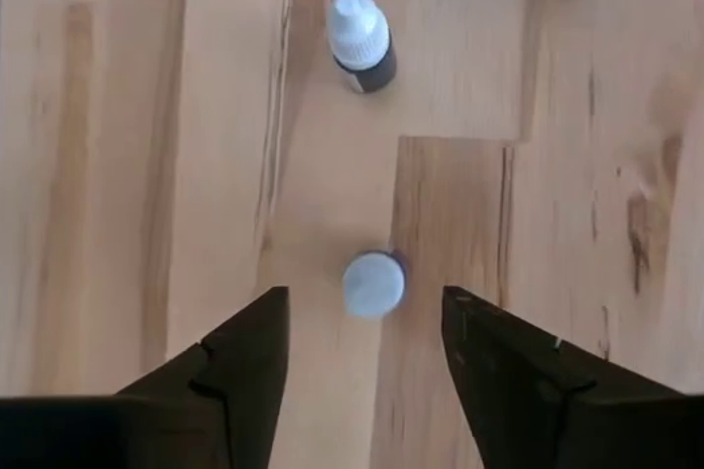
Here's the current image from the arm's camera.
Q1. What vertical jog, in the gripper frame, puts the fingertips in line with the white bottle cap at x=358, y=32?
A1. 2.5in up

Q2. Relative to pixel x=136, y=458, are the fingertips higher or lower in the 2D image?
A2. higher

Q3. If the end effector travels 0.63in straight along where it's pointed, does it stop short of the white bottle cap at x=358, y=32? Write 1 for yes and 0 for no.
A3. 1

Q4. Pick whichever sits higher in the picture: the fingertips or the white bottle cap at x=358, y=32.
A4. the white bottle cap at x=358, y=32

